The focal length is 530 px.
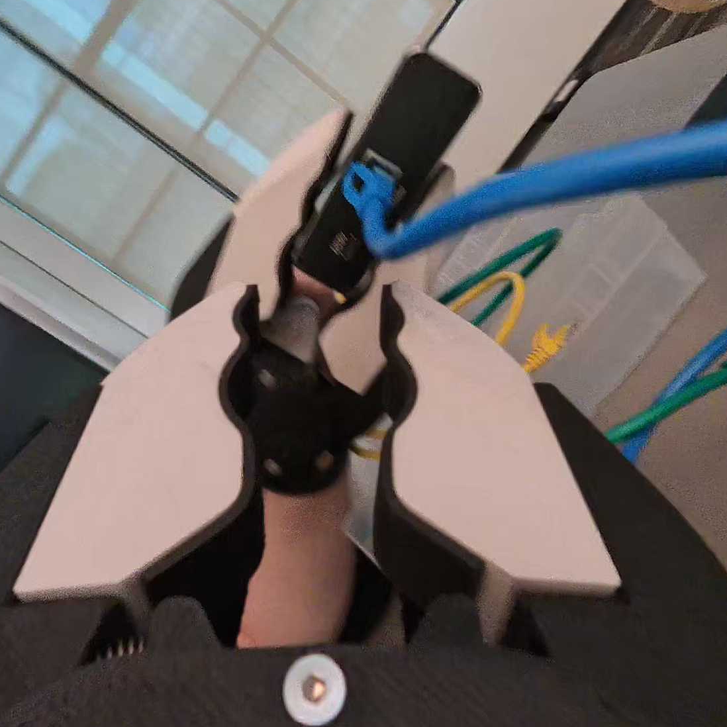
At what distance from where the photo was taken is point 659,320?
0.365 metres

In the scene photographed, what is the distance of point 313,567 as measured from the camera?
0.359m

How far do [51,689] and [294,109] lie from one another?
3041 mm

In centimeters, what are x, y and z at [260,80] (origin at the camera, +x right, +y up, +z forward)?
(-55.9, 150.3, 265.2)

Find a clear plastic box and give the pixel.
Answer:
(616, 268)

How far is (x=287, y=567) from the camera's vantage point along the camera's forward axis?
0.352 m

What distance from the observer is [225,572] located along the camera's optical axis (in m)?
0.074

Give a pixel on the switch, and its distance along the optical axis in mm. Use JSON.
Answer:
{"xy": [424, 103], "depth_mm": 167}

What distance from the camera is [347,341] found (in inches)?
8.25

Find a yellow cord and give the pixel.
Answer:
(520, 300)

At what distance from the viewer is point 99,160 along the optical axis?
2.619m

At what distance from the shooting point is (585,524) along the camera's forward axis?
0.246 ft

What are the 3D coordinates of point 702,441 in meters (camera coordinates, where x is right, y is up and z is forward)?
(0.177, -0.039, 0.304)

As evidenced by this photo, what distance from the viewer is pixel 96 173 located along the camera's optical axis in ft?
8.641
